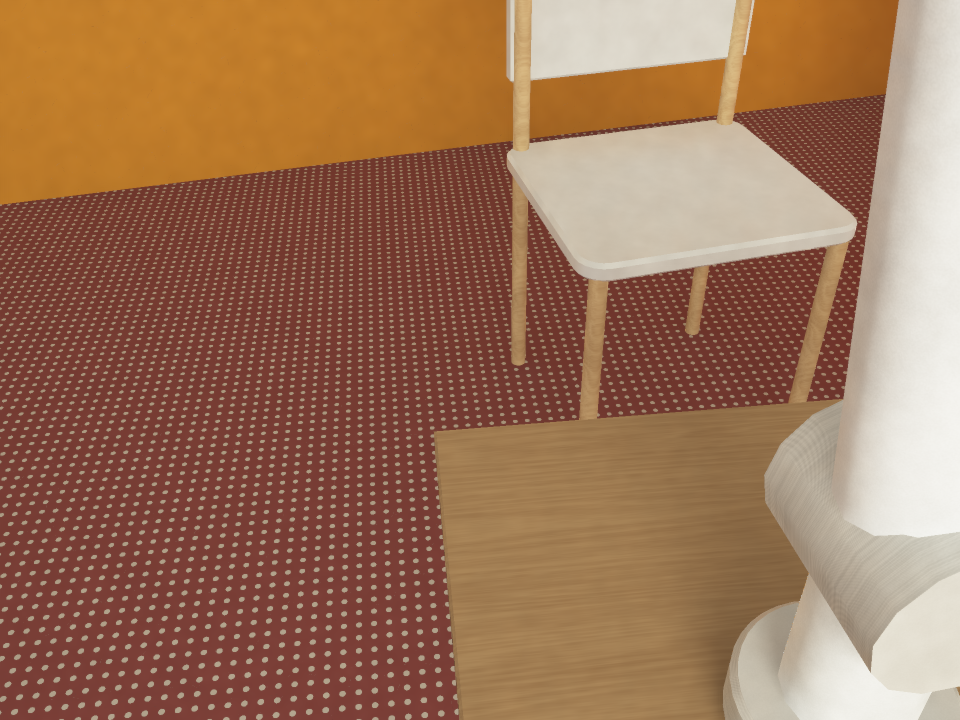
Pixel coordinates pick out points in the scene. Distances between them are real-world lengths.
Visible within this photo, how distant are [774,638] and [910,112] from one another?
0.350m

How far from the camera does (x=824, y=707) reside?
474 mm

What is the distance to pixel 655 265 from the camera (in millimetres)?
1264

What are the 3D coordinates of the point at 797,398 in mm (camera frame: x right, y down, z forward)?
(533, 65, 1521)

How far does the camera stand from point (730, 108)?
62.77 inches

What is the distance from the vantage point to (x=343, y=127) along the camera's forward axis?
99.23 inches

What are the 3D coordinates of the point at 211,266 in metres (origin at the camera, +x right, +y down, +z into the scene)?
(-0.633, -0.220, 2.139)

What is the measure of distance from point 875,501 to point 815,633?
4.31 inches

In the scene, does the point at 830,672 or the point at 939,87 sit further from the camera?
the point at 830,672

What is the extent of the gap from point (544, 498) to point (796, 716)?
9.36 inches

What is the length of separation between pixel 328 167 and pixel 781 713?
2.261m

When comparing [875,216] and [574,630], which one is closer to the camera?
[875,216]

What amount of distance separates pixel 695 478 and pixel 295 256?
1.633 meters

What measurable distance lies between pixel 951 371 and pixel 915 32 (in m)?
0.121

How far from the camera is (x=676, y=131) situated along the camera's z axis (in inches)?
62.78

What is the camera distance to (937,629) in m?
0.387

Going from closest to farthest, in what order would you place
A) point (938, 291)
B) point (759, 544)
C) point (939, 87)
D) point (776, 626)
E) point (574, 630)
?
point (939, 87), point (938, 291), point (776, 626), point (574, 630), point (759, 544)

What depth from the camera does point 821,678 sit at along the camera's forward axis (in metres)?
0.466

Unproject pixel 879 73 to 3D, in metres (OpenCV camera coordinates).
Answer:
(1.262, -0.905, 2.865)

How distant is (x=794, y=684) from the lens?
490 millimetres

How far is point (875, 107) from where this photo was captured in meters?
2.832

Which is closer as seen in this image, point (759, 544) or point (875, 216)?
point (875, 216)

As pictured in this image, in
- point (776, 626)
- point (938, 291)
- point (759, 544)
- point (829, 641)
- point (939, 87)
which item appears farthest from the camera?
point (759, 544)
